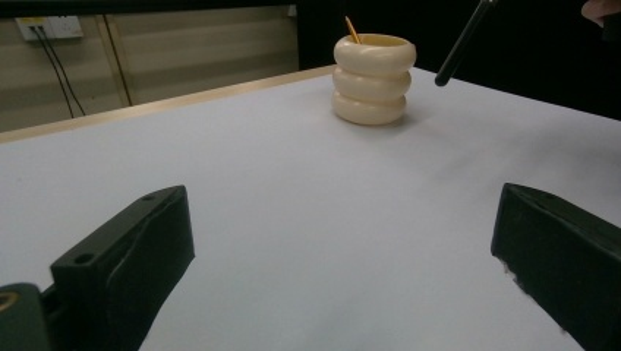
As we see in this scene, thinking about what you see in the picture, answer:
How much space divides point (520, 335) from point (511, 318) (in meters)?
0.011

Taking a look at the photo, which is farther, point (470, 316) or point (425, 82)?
point (425, 82)

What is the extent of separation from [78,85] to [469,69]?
1.441 m

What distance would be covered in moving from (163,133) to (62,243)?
0.588 feet

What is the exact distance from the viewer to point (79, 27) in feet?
3.870

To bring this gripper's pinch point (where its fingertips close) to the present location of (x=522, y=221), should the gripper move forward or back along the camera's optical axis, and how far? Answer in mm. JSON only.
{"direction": "back", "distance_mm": 35}

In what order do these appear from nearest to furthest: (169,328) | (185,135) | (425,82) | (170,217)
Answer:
(170,217)
(169,328)
(185,135)
(425,82)

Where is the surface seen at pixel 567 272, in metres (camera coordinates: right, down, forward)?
(0.055, 0.021, 0.068)

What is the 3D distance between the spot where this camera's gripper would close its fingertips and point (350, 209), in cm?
16.5

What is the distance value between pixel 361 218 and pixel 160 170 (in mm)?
203

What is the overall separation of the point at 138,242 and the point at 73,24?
4.911ft

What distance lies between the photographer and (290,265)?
8.80 inches

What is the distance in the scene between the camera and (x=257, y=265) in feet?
0.730

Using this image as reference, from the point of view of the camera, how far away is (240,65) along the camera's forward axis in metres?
1.674

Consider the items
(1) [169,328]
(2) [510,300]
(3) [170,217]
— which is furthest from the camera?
(2) [510,300]

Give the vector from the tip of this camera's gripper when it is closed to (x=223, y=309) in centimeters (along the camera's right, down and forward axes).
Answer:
(-6.3, 7.4, 8.0)

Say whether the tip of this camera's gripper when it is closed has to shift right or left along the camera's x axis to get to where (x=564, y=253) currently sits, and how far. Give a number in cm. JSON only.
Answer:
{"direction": "right", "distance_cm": 4.5}

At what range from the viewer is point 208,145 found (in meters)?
0.362

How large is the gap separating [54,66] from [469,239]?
4.922ft

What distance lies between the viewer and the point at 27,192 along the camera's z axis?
28.2cm

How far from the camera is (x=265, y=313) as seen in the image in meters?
0.192

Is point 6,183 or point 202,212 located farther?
point 6,183

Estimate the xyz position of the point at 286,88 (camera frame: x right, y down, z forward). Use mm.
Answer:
(-41, -146, 531)

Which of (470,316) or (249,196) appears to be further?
(249,196)

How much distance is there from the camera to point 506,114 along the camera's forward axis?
0.465 meters

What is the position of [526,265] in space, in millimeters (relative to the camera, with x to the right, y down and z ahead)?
(54, 22, 78)

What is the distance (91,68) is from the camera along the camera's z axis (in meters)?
1.268
